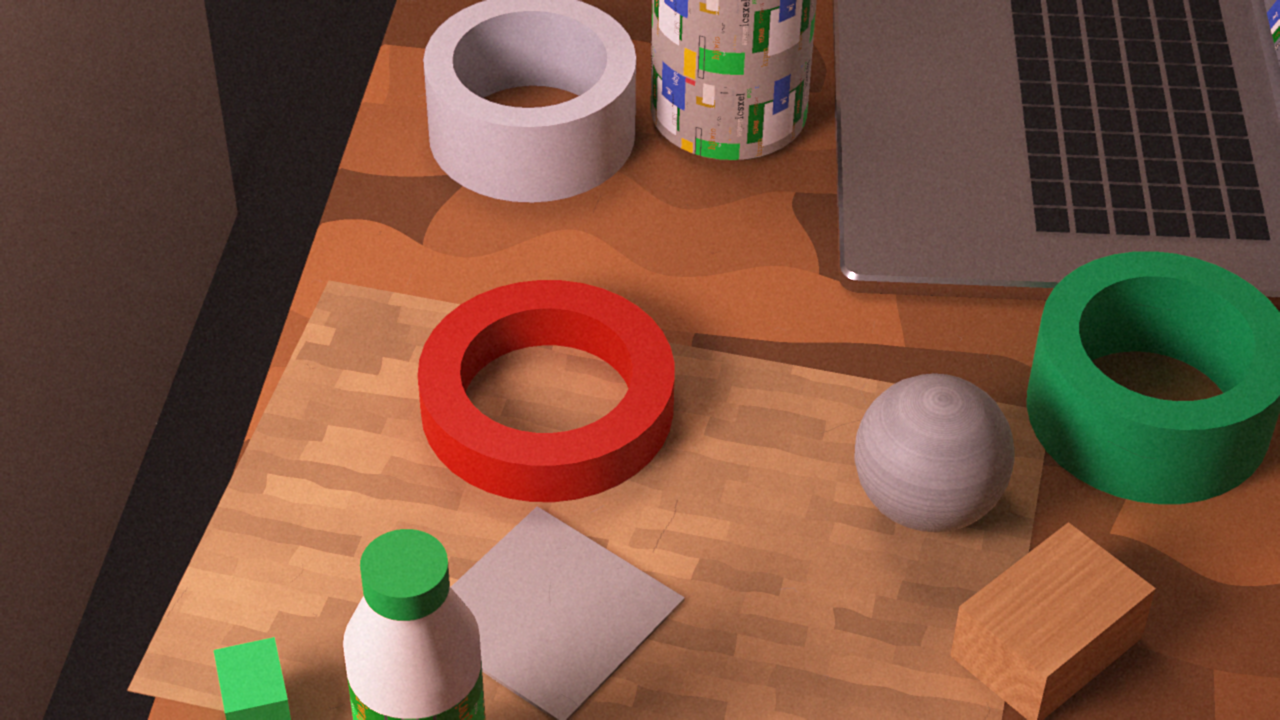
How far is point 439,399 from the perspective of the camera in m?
0.984

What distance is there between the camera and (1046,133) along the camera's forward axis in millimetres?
1130

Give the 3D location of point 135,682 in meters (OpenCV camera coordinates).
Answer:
(-0.202, 0.129, 0.908)

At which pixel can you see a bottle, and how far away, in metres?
(412, 636), 0.776 metres

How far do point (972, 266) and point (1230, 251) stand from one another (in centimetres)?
12.4

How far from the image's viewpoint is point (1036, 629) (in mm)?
890

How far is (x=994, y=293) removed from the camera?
41.80 inches

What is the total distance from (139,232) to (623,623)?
99.5 cm

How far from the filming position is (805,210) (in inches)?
43.62

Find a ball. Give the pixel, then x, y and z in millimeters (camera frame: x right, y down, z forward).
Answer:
[934, 453], at (120, 38, 920)

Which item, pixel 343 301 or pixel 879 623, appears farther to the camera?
pixel 343 301

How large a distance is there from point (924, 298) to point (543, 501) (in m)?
0.217

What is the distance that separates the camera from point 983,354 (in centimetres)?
104.1

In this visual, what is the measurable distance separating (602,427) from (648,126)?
0.231m

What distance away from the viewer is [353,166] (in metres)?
1.127

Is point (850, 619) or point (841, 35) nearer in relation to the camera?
point (850, 619)

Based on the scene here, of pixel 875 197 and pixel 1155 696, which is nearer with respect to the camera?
pixel 1155 696

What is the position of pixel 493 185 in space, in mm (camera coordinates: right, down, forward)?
(-71, -85, 1106)

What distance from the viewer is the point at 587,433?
3.186 ft
